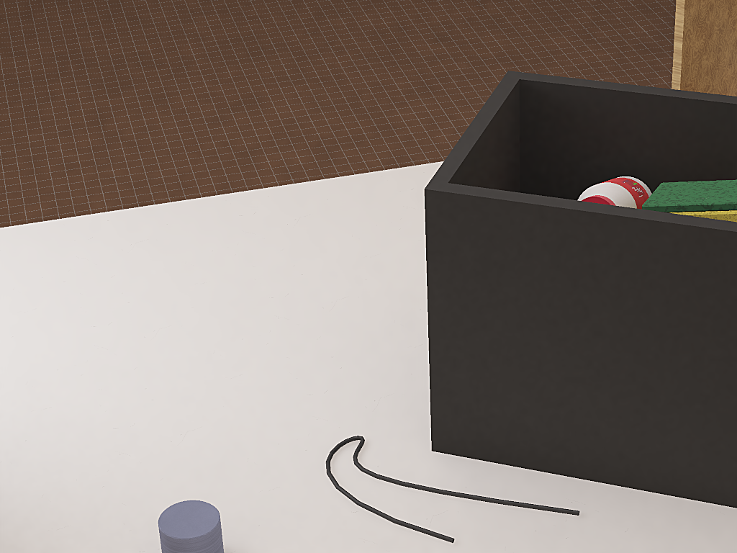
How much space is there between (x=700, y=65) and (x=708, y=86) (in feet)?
0.105

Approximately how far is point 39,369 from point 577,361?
0.458m

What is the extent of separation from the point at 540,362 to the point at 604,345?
0.165 feet

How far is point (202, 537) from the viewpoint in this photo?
117.5 centimetres

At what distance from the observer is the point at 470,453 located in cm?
129.1

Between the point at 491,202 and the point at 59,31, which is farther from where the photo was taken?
the point at 59,31

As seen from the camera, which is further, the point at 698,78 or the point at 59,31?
the point at 59,31

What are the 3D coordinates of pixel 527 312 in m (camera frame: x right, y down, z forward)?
(0.110, 0.025, 1.211)

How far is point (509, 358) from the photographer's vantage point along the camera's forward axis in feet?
4.053

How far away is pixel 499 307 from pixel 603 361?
0.080 meters

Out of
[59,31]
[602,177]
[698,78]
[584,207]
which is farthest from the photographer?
[59,31]

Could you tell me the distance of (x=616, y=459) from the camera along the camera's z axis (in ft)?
4.091

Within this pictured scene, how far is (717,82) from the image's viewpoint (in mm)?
1525

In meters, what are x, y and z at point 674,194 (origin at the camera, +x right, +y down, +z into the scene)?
(0.214, -0.057, 1.230)

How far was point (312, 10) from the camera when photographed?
374.9cm

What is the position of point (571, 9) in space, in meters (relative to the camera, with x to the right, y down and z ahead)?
(0.428, -0.562, 3.697)

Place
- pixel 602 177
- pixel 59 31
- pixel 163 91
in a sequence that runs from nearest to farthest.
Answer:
1. pixel 602 177
2. pixel 163 91
3. pixel 59 31

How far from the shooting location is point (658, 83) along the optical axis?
3.366 metres

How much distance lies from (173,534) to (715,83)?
2.130ft

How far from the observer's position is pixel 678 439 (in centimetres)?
122.0

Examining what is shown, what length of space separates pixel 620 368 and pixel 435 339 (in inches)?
5.27

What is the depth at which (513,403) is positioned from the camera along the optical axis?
1254 millimetres

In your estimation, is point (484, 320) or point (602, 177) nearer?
point (484, 320)
